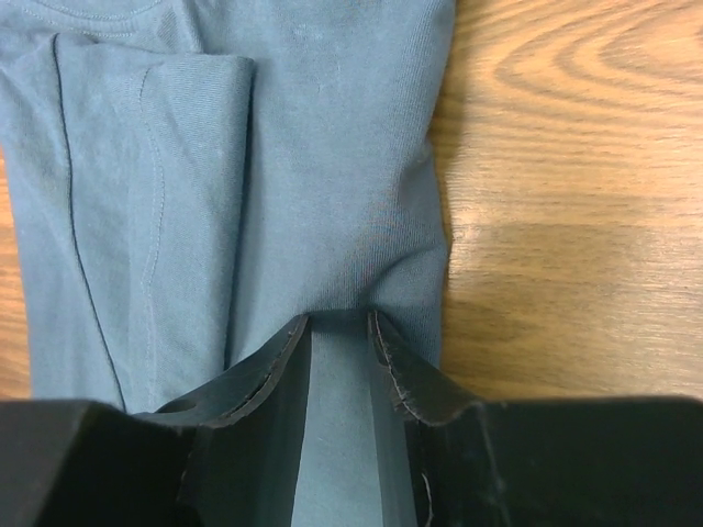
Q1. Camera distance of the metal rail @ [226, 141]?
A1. I can't find the metal rail in this picture.

